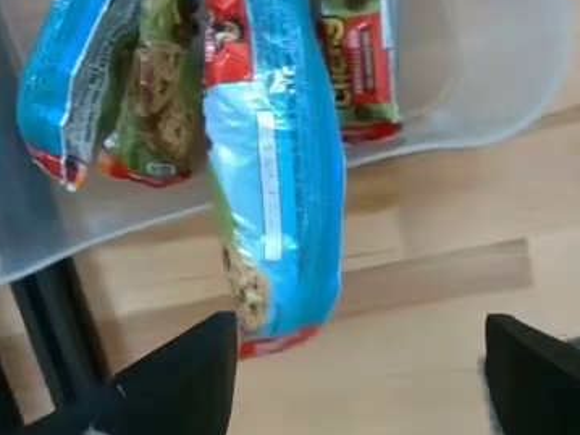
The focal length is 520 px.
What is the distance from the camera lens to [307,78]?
0.524 feet

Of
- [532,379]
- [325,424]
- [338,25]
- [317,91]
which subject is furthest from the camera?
[325,424]

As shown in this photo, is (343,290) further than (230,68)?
Yes

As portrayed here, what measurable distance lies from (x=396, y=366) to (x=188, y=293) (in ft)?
0.339

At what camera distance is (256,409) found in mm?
252

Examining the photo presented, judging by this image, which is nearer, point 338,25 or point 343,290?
point 338,25

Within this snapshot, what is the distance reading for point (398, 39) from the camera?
0.214 metres

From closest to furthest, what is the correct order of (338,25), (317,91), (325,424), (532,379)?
1. (532,379)
2. (317,91)
3. (338,25)
4. (325,424)

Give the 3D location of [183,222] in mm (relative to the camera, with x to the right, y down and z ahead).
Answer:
(-48, 2, 240)

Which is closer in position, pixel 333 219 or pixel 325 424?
pixel 333 219

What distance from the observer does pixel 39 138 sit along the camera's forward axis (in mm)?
205

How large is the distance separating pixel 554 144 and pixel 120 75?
17.8 centimetres

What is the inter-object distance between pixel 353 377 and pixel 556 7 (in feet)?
0.590

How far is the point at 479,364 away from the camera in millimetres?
234

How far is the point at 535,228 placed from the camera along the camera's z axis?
22.1 centimetres

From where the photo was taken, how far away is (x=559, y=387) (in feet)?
0.246

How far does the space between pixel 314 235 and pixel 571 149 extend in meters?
0.127

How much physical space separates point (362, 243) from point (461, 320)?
0.189ft

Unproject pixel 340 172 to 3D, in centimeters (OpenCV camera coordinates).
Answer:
(1.6, -1.4, 16.6)

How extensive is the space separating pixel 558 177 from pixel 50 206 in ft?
0.734

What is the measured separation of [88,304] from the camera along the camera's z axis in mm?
252

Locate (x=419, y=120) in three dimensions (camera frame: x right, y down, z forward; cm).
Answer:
(5.4, -4.0, 21.9)

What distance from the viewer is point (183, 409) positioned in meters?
0.075
